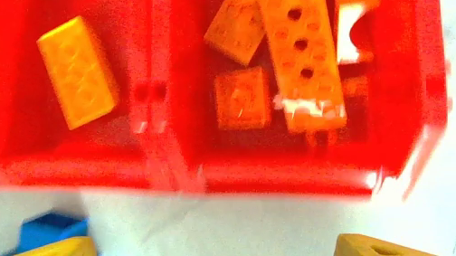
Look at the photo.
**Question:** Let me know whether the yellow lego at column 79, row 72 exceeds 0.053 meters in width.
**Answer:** nope

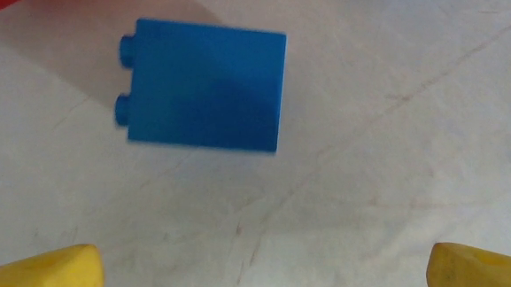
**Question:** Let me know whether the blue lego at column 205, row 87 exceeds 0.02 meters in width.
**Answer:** yep

